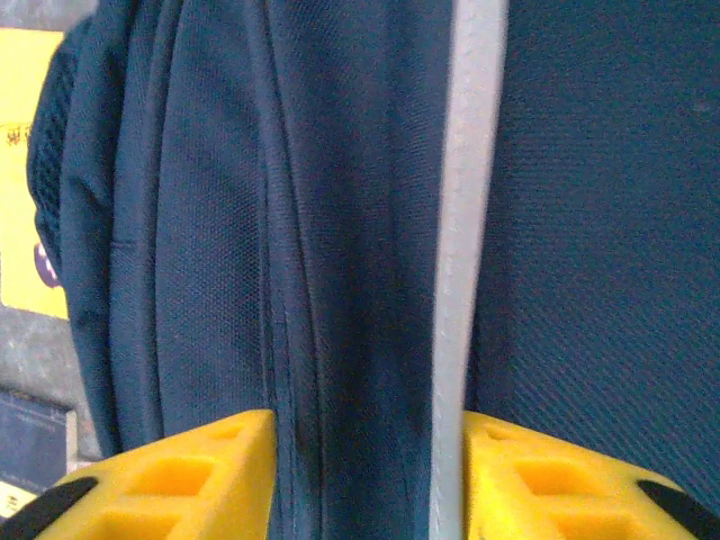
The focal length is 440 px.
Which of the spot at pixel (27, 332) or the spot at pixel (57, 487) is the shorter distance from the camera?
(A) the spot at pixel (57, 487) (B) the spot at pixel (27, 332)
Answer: A
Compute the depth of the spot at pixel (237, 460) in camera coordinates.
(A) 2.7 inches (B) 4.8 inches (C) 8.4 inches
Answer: A
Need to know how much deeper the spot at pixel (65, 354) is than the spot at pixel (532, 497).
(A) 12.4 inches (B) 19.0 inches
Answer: A
